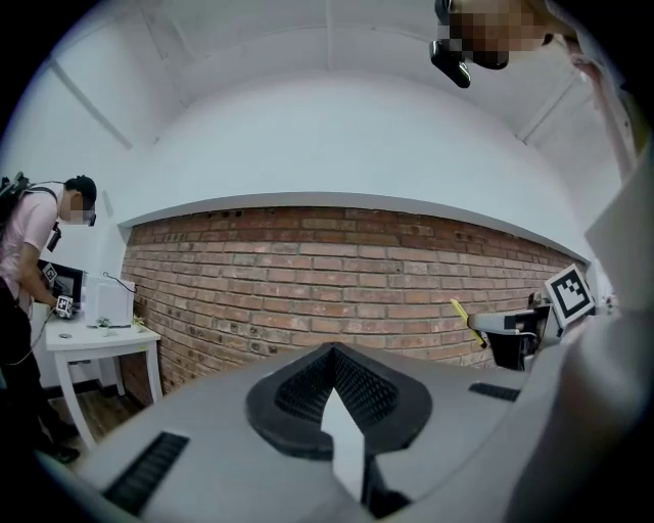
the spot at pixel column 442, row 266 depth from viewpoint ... 0.58 m
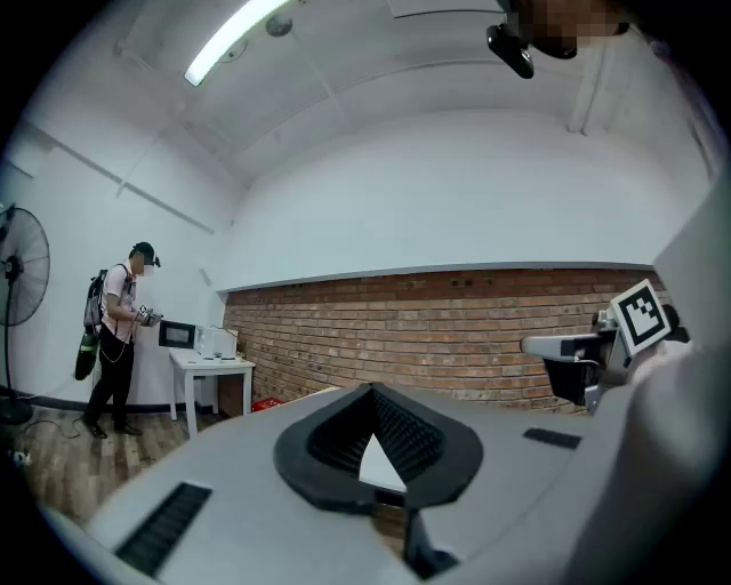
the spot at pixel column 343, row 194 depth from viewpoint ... 1.16 m
